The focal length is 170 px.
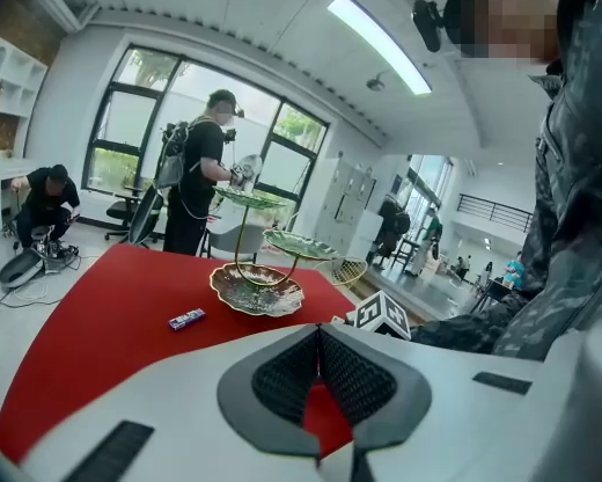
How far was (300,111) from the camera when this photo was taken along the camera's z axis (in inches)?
102.25

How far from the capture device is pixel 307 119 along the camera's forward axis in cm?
272.1

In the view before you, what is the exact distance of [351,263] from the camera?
3246mm

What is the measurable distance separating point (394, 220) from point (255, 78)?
3.547 m

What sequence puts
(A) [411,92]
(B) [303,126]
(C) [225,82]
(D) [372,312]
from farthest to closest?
(B) [303,126]
(C) [225,82]
(A) [411,92]
(D) [372,312]

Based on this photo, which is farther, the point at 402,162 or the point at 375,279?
the point at 402,162

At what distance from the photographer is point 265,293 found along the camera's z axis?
49.2 cm

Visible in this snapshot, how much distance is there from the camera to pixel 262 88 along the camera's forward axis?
222.2 cm

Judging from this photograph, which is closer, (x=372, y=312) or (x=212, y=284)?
(x=372, y=312)

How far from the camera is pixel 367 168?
288.9 centimetres

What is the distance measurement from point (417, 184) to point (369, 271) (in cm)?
296.9

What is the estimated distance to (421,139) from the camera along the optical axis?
244.4 centimetres

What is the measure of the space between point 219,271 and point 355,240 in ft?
9.745

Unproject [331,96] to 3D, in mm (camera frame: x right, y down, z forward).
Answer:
(447, -2336, 2306)

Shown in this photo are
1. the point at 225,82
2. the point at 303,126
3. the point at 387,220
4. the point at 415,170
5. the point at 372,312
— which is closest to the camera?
the point at 372,312

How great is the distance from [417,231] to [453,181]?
90.03 inches

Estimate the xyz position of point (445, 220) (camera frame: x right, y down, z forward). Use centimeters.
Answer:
(490.3, -67.7, 482.2)

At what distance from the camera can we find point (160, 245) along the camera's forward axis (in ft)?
6.658

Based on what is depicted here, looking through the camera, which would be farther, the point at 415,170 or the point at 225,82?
the point at 415,170

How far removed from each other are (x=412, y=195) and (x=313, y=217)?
3.254 meters

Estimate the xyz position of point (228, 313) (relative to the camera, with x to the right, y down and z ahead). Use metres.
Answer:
(-0.174, 0.172, 0.393)

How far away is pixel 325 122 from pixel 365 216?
1895 mm

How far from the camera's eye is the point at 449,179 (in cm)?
445.3
